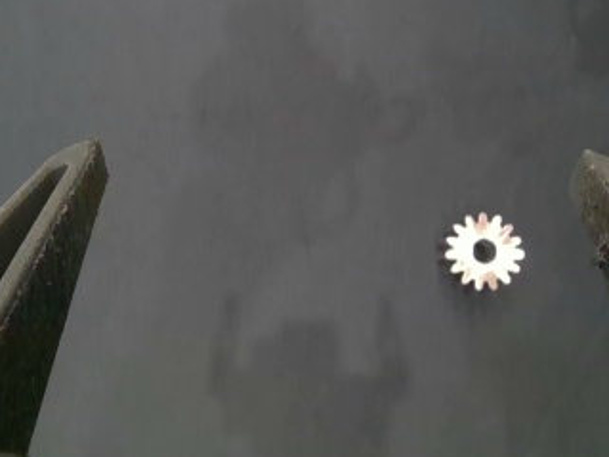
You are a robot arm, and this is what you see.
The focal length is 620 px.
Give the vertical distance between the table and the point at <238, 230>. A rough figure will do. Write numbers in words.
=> zero inches
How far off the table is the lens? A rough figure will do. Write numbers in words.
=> seventeen inches
